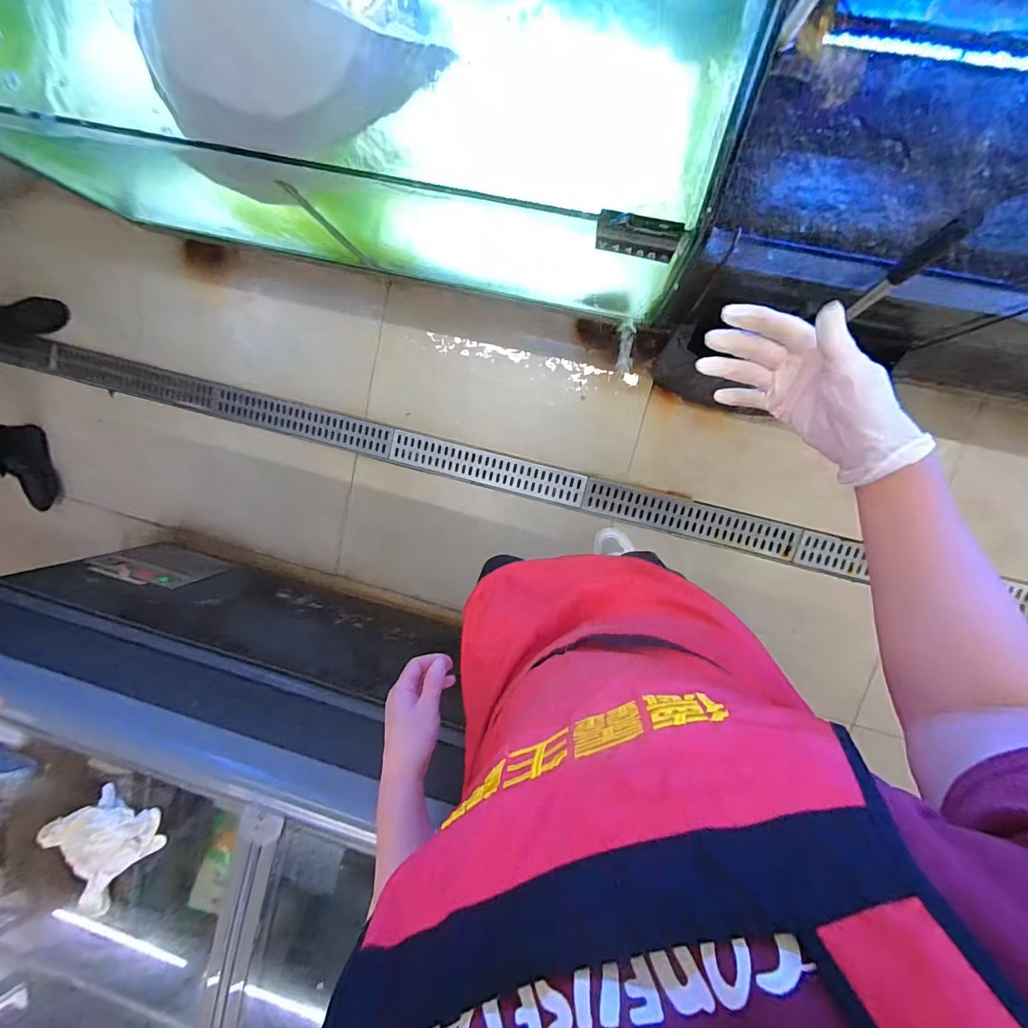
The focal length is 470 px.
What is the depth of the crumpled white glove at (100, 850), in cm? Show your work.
Endpoints: (71, 871), (160, 811)
Actual size ~ 15.7 cm
Size in the image = sqrt((160 - 71)**2 + (871 - 811)**2) = 107 px
Distance = focal length * actual size / size in the image = 470 * 15.7 / 107 = 69.0 cm
